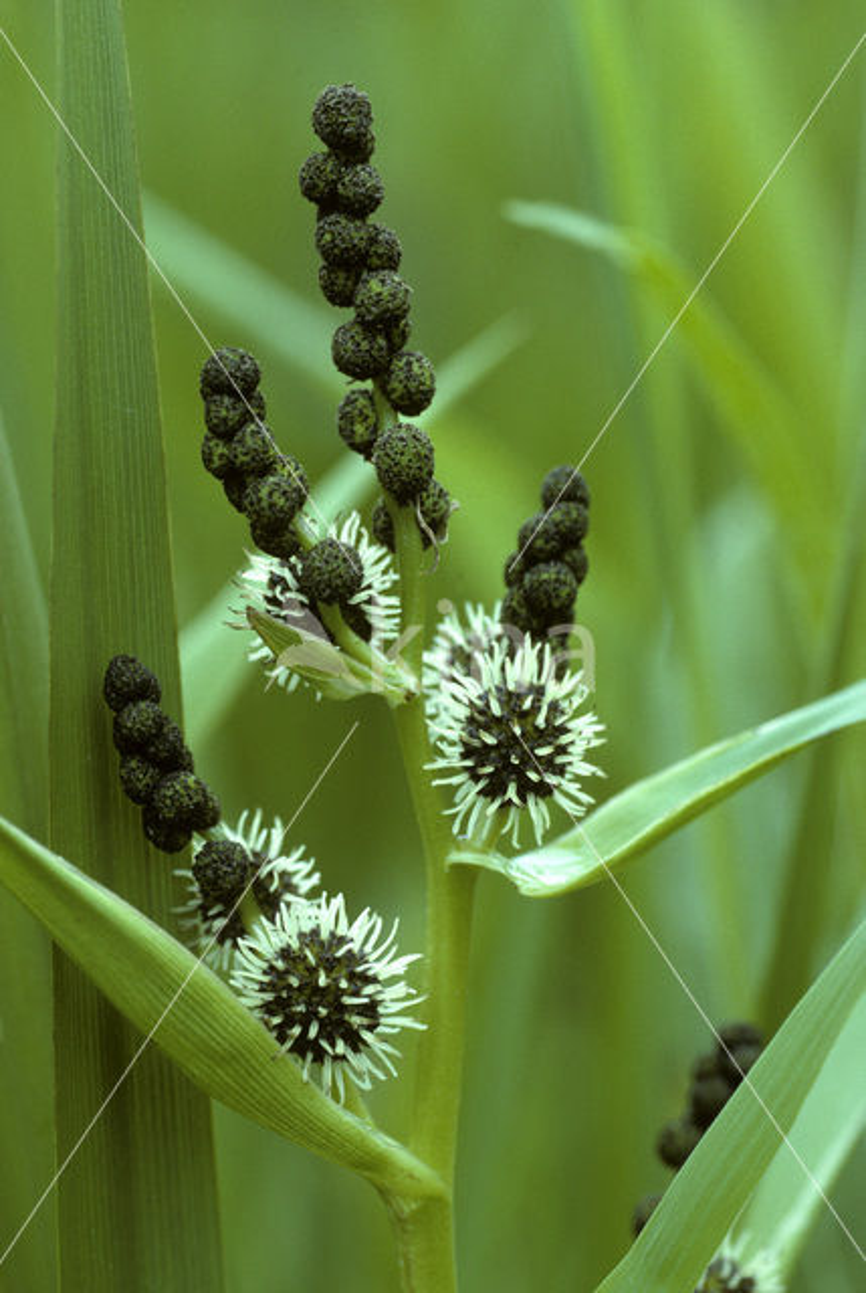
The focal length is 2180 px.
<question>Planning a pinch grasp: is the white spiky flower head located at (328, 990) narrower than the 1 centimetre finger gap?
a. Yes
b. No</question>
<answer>b. No</answer>
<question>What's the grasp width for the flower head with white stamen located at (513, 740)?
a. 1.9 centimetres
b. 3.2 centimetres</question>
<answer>a. 1.9 centimetres</answer>
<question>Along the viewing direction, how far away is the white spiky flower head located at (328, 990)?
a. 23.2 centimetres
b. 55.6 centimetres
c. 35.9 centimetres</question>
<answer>a. 23.2 centimetres</answer>
